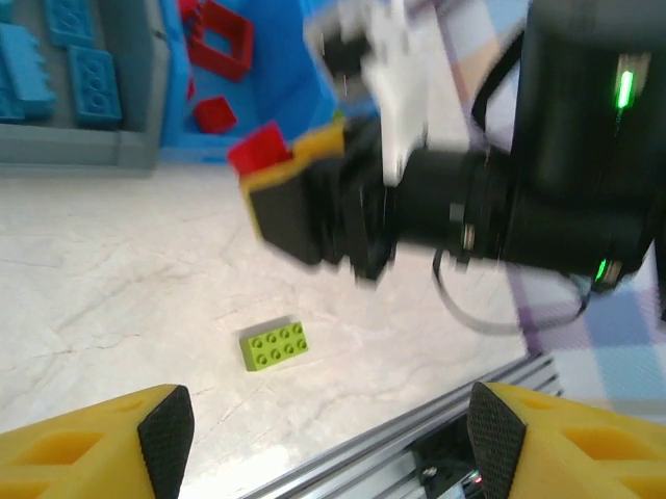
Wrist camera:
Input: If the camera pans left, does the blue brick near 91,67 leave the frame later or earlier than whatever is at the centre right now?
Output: Later
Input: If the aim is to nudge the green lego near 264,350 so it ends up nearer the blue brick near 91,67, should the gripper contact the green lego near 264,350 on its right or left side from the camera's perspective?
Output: Right
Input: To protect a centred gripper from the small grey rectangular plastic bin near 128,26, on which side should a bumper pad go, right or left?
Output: Left
